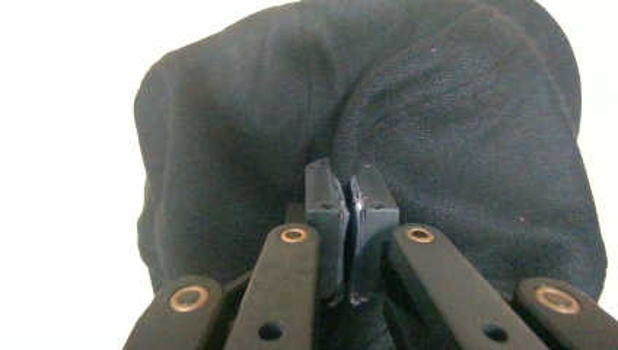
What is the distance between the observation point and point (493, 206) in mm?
115

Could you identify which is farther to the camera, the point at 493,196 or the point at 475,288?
the point at 493,196

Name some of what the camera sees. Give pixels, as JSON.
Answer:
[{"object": "hat cloth", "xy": [454, 110]}]

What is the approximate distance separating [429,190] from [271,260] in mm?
73

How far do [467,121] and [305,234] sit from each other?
77 mm

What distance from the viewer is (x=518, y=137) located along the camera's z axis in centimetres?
11.5

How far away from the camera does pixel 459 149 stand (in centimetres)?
11.5

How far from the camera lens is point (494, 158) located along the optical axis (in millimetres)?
114

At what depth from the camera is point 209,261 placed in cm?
14.2

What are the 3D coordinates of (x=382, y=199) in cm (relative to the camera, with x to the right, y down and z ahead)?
(2.0, 0.6, 8.5)

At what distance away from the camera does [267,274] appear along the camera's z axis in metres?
0.062

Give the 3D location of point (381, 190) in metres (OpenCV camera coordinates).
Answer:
(0.020, 0.004, 0.090)

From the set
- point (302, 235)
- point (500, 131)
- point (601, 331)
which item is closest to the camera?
point (601, 331)

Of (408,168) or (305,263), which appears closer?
(305,263)

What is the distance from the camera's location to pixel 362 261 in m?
0.085

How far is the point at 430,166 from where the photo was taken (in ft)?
0.379

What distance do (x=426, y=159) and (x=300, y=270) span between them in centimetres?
7.3

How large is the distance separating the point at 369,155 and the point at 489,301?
69mm
